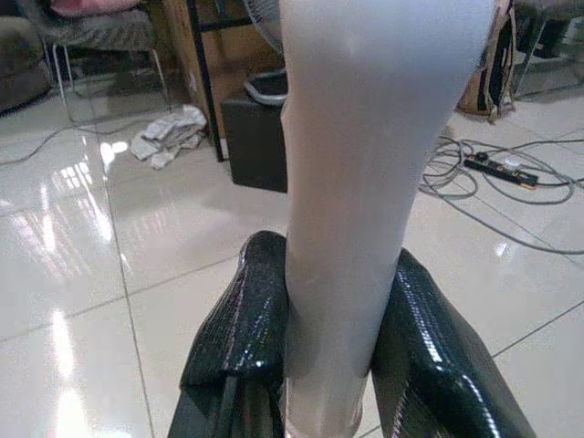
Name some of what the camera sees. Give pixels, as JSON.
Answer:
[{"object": "white broom handle", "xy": [365, 182]}]

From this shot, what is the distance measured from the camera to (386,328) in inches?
2.85

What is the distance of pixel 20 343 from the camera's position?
0.812 meters

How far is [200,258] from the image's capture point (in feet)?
3.204

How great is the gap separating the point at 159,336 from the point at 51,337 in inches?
9.53

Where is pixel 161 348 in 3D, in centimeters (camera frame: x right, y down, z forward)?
(-28.8, 27.6, 79.6)

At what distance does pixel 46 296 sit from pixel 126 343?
0.272 meters

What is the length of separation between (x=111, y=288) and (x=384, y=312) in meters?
0.974

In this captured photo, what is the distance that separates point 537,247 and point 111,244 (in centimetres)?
114.2

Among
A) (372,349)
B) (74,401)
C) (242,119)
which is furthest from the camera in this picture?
(242,119)

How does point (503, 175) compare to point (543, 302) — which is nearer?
point (543, 302)

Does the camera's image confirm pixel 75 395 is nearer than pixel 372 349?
No

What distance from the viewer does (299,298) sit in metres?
0.067

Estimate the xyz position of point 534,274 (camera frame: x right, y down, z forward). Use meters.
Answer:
(0.586, 0.134, 0.910)

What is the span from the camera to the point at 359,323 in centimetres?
7.0

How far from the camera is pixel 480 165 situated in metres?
1.213

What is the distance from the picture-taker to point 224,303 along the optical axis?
0.068m

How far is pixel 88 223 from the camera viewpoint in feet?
3.583
